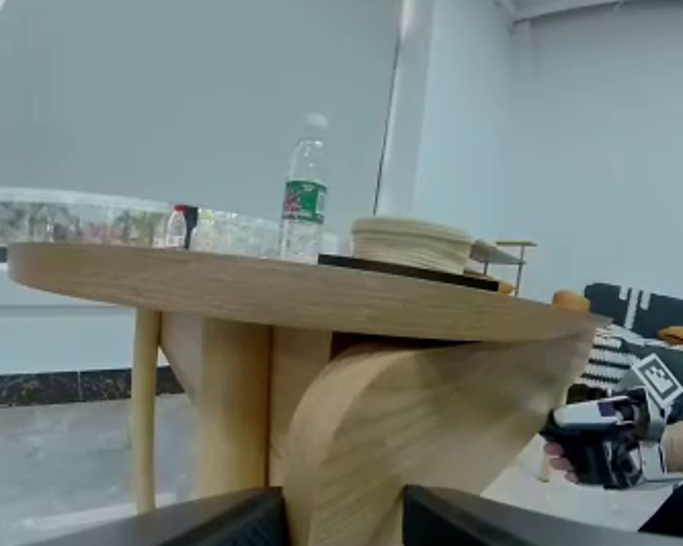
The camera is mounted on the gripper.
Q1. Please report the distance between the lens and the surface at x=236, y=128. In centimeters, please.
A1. 123.1 centimeters.

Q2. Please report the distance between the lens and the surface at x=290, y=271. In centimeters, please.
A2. 6.9 centimeters.

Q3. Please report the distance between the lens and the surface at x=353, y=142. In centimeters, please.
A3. 161.4 centimeters.

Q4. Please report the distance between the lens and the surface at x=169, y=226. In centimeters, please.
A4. 106.9 centimeters.

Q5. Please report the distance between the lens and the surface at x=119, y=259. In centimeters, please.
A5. 6.7 centimeters.

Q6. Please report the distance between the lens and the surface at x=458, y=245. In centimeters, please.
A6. 52.4 centimeters.

